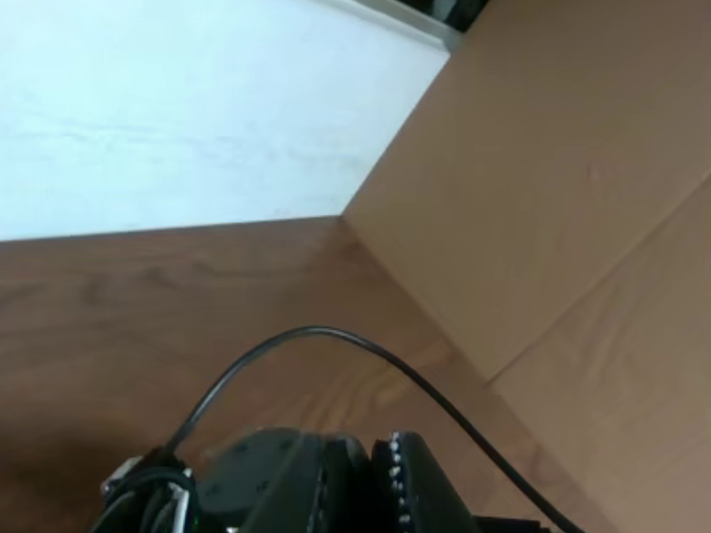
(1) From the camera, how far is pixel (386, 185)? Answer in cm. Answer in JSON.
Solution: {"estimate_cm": 104.0}
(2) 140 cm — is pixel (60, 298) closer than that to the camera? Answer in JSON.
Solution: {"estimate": true}
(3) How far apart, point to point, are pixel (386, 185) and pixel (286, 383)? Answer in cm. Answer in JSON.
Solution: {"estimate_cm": 45.9}
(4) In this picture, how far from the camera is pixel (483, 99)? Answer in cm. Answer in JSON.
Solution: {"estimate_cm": 91.7}
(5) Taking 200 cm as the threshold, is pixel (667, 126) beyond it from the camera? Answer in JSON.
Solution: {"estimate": false}
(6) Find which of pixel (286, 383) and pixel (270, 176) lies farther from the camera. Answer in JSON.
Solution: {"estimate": "pixel (270, 176)"}
